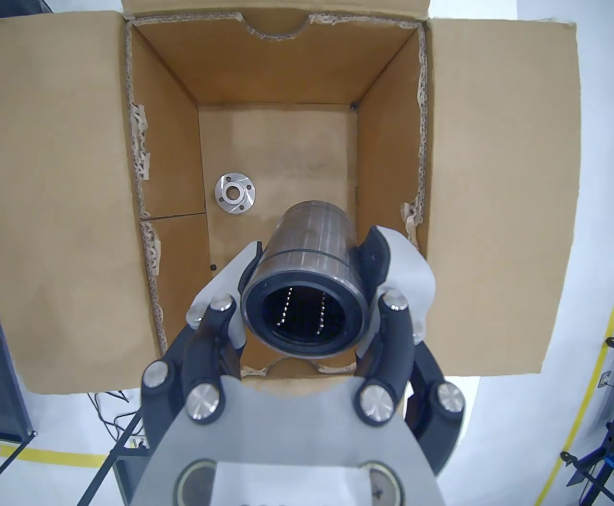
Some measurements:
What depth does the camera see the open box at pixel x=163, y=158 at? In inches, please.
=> 8
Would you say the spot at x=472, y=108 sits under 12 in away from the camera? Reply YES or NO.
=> YES.
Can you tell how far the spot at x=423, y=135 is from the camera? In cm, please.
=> 18
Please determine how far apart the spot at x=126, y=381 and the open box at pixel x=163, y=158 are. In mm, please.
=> 202
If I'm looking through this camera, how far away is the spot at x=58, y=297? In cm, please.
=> 17
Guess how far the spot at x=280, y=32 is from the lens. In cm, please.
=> 18
